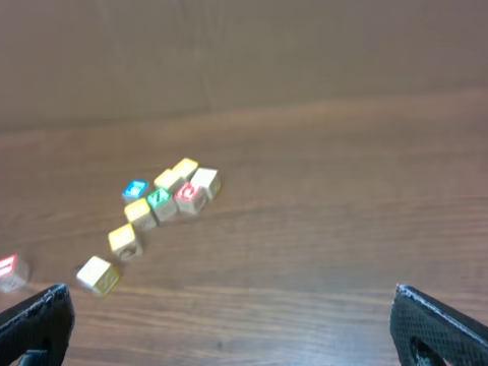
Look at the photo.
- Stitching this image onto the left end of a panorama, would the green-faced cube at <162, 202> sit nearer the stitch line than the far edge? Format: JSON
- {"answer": "no"}
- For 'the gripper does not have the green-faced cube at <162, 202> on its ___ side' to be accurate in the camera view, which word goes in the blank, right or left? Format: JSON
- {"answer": "right"}
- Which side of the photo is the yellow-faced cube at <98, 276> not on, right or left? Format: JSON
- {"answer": "right"}
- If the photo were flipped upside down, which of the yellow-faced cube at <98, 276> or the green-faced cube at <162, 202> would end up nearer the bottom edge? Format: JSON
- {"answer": "the green-faced cube"}
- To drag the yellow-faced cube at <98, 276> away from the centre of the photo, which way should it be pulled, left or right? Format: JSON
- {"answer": "left"}
